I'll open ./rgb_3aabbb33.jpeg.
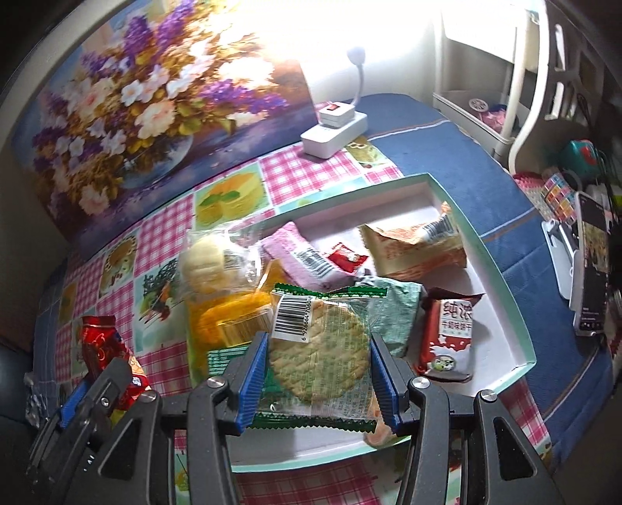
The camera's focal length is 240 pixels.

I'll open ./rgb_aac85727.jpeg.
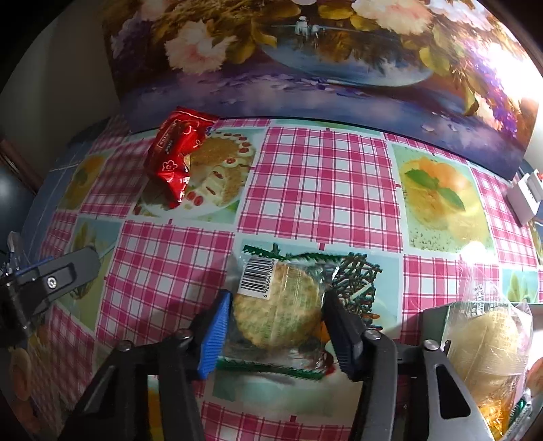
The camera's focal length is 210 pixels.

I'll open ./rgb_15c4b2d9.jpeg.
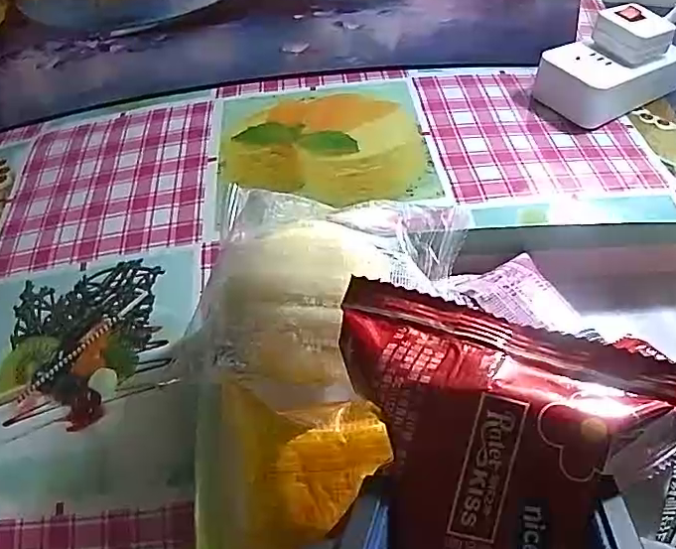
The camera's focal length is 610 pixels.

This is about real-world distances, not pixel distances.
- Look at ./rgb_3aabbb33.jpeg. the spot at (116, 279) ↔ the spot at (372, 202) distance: 42.0 centimetres
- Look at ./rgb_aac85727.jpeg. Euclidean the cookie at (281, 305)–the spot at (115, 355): 8.6 centimetres
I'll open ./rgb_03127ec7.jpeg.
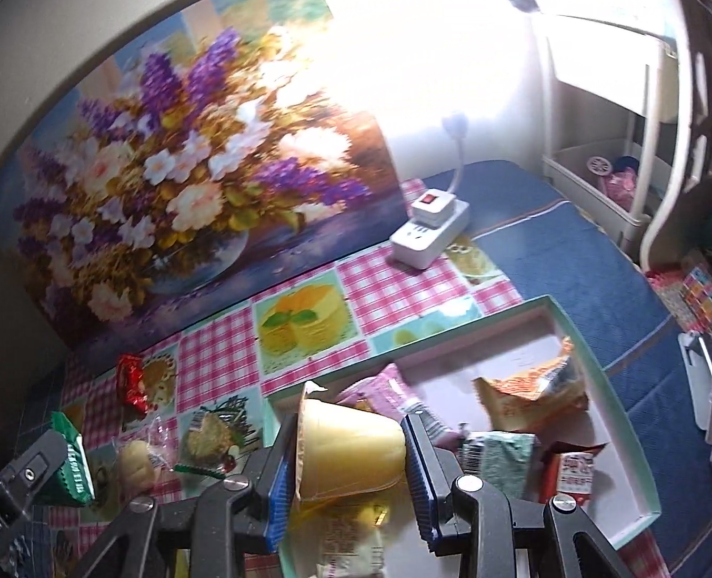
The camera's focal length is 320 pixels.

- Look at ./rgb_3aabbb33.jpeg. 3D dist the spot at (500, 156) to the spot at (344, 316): 46.7 centimetres
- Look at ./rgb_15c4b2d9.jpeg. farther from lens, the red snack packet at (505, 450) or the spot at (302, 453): the spot at (302, 453)
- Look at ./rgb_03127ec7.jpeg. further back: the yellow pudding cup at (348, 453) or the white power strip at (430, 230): the white power strip
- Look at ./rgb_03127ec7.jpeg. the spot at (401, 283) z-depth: 37.3 centimetres
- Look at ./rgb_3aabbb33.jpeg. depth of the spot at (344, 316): 11.3 centimetres
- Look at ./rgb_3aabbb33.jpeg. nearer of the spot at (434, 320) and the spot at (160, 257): the spot at (434, 320)
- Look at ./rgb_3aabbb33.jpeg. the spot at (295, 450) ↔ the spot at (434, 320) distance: 16.2 centimetres
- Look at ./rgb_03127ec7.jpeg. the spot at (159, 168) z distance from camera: 32.2 centimetres
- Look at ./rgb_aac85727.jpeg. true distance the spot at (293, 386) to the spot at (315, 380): 1.4 centimetres
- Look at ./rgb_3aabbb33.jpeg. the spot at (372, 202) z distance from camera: 25.6 centimetres
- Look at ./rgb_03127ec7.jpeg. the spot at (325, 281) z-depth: 40.9 centimetres
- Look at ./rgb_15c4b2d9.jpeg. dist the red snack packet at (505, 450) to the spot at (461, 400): 1.3 centimetres
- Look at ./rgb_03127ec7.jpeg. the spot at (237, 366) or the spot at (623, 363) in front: the spot at (623, 363)
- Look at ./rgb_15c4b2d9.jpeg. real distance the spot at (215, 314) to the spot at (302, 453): 6.0 centimetres
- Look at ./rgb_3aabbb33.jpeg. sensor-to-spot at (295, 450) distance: 16.6 centimetres
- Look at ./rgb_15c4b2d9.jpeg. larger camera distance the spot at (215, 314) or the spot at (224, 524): the spot at (215, 314)
